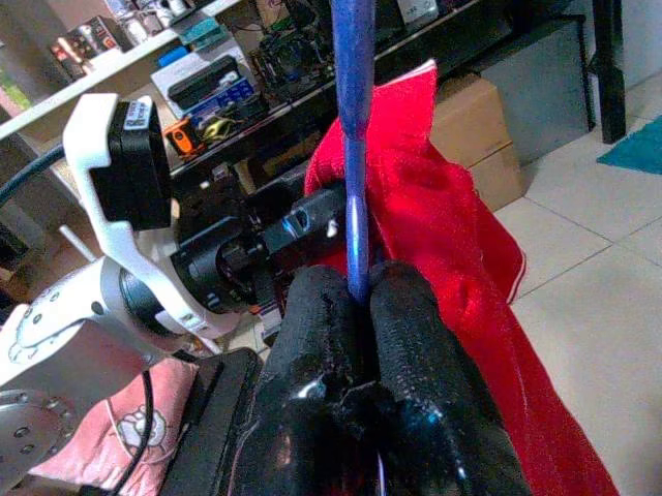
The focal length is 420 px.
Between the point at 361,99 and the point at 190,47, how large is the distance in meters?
1.456

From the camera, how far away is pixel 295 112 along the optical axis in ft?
3.523

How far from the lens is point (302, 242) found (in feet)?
0.572

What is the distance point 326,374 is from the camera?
62mm

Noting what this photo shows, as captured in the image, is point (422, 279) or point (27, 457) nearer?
point (422, 279)

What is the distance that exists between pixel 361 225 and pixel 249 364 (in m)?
0.900

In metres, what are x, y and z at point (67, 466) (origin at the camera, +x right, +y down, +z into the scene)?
(-0.486, 0.408, 0.762)

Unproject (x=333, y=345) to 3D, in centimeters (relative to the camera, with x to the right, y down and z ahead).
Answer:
(0.0, 1.6, 6.7)

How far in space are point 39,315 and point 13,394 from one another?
3.7cm

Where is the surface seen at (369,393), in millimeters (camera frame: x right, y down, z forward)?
(5, 22, 61)

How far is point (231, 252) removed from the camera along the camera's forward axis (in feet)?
0.579

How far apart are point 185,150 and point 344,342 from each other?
113.2 centimetres

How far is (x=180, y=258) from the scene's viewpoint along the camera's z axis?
0.186 m

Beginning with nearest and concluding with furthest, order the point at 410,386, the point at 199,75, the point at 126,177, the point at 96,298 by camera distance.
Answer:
the point at 410,386
the point at 126,177
the point at 96,298
the point at 199,75

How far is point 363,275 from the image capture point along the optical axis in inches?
3.32

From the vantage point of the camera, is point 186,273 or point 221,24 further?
point 221,24

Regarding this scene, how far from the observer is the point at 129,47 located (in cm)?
143.7

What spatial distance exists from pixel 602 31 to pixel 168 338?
4.740 ft

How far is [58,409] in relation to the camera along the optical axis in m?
0.213

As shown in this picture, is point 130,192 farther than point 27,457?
No

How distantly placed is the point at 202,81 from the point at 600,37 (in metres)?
1.177

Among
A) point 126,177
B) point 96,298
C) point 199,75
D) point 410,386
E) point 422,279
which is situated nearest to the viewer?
point 410,386

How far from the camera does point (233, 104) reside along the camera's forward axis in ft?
3.953
